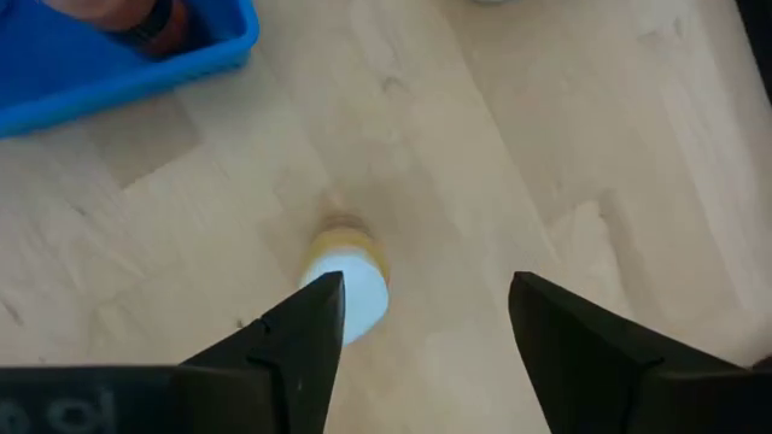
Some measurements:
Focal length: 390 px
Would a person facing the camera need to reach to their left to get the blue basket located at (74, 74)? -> no
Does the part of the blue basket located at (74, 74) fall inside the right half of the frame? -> no
